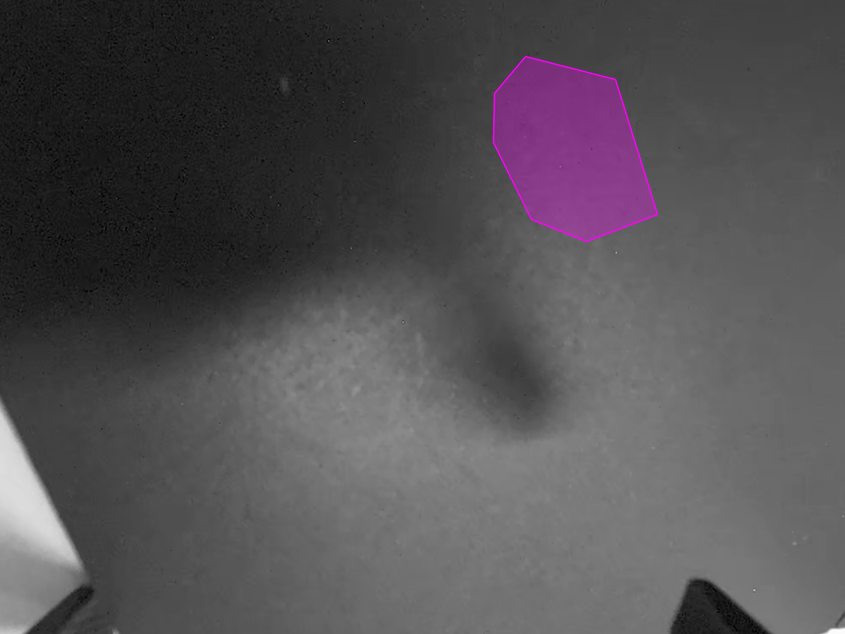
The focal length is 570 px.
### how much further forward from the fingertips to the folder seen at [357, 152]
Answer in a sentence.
The folder seen at [357, 152] lies ahead of the gripper tips, along the gripper axis, by 0.008 m.

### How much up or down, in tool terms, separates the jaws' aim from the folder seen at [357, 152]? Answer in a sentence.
Relative to where the jaws point in the wrist view, the folder seen at [357, 152] is 0.072 m up.

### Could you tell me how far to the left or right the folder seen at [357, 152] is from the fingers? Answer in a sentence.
The arm's lateral step to align the jaws with the folder seen at [357, 152] is 0.002 m left.

